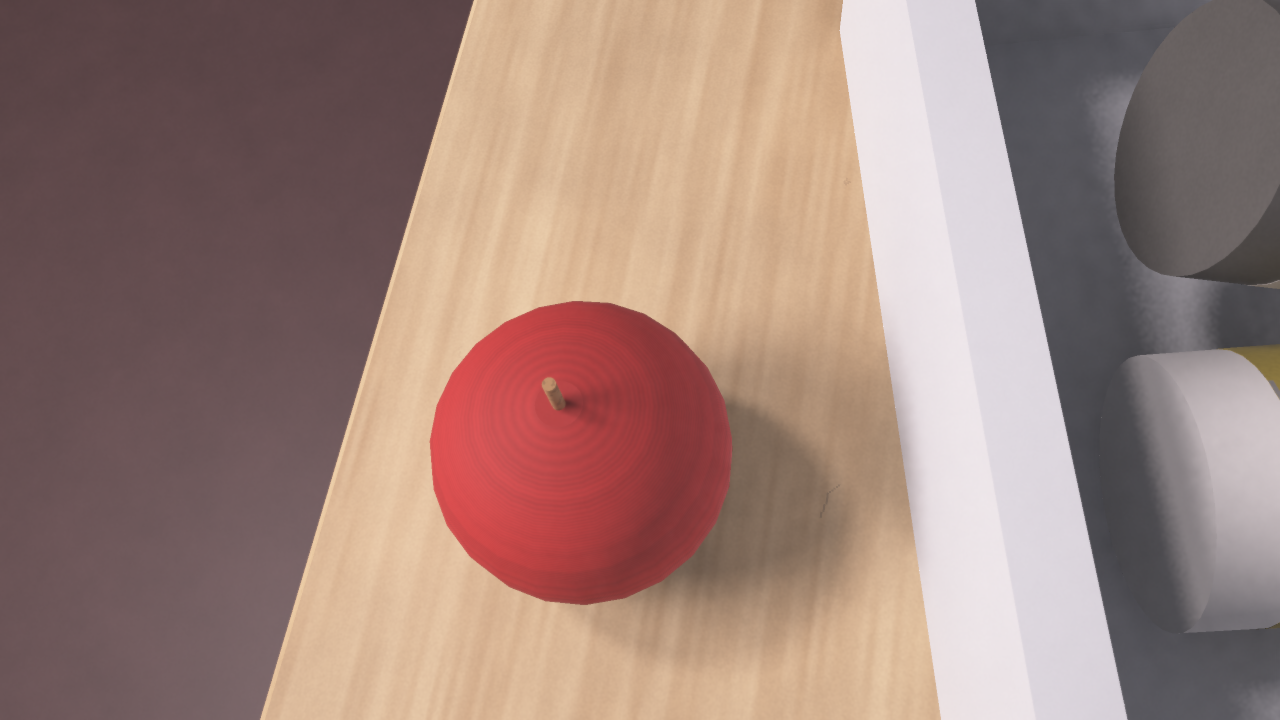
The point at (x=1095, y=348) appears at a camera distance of 24.0 cm.
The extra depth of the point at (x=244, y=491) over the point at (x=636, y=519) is 90.0 cm.
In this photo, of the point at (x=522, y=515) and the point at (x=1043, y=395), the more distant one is the point at (x=522, y=515).
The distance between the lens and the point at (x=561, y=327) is 20.0 cm.
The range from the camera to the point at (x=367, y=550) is 24.2 cm.
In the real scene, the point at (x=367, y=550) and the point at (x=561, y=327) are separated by 8.2 cm, point to point.
